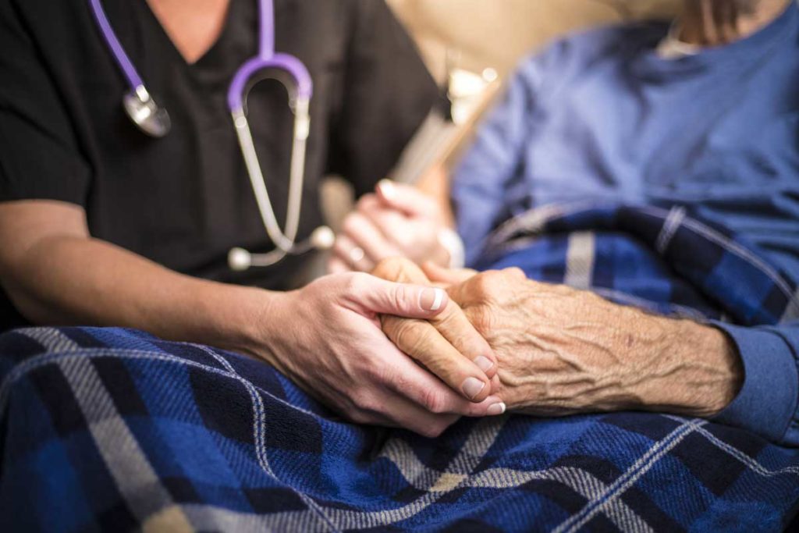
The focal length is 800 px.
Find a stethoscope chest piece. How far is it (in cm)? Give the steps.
Position in the image: (146, 112)
Endpoints: (128, 93), (165, 134)
Apparent size = sqrt((165 - 128)^2 + (134 - 93)^2) = 55 px
True size: about 7.0 cm
Depth = focal length * true size / apparent size = 800 * 7.0 / 55 = 101.8 cm
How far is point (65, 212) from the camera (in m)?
0.970
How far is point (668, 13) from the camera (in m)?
1.403
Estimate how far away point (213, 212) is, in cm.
112.1
